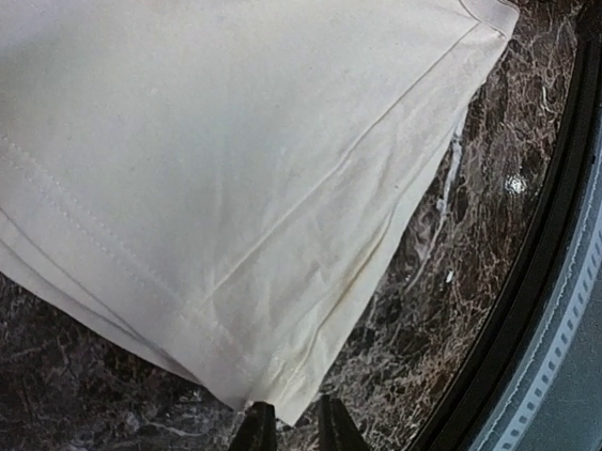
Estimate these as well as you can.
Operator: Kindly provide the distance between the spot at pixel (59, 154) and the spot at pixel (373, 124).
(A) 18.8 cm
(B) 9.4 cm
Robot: (B) 9.4 cm
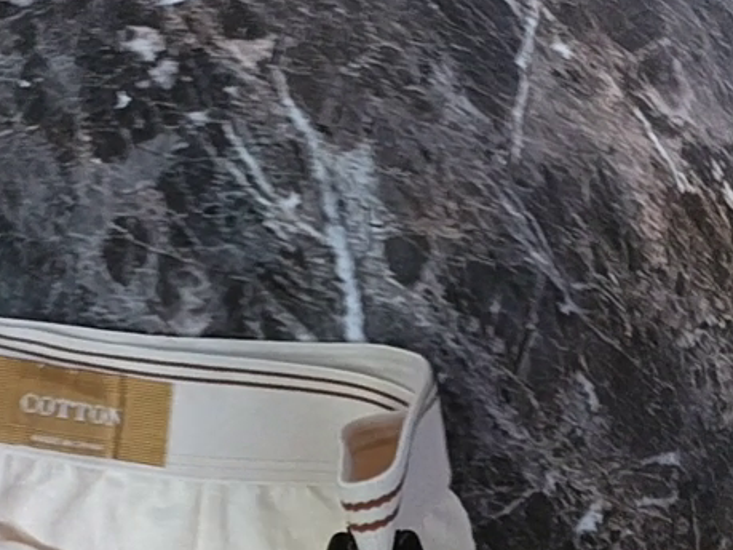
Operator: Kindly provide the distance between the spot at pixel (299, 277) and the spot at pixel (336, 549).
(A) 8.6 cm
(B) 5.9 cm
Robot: (A) 8.6 cm
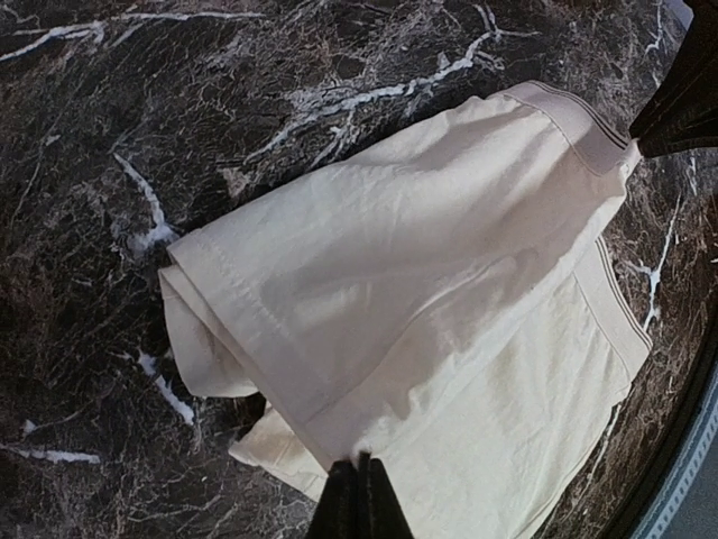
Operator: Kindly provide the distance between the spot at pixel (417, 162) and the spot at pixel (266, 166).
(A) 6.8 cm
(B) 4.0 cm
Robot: (A) 6.8 cm
